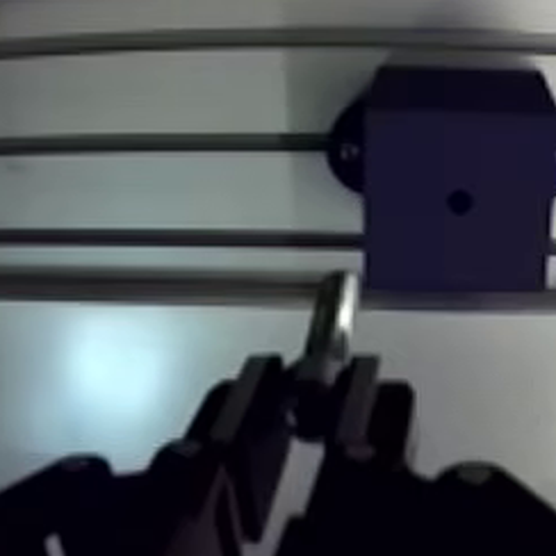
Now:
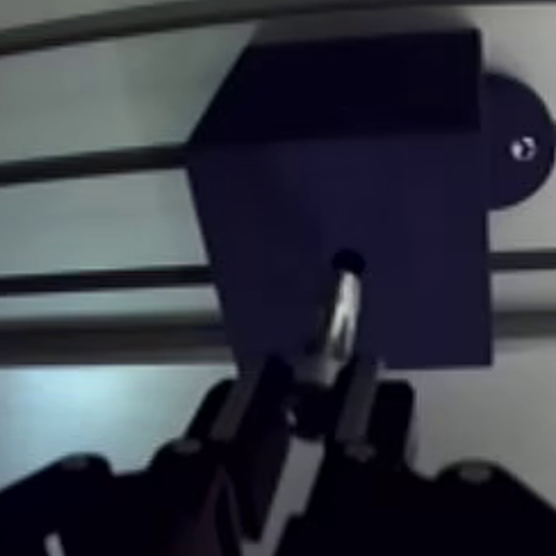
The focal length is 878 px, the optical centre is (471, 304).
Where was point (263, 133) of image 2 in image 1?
[415, 107]
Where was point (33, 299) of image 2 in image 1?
[163, 250]
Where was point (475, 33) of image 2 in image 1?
[539, 73]
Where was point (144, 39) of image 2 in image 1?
[305, 52]
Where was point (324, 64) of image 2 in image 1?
[442, 79]
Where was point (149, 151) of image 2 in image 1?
[291, 137]
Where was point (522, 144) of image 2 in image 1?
out of view
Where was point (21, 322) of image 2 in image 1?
[147, 270]
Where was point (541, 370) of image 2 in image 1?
out of view
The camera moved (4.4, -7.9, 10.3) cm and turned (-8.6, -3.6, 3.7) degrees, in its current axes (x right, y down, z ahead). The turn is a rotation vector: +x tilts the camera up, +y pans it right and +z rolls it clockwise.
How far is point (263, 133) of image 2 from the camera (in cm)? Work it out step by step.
Same point in image 1: (415, 107)
Lens distortion: too large to triangulate
Estimated depth ~ 21.0 cm
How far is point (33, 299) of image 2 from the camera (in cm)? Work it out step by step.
Same point in image 1: (163, 250)
Lens distortion: too large to triangulate
Estimated depth ~ 31.9 cm
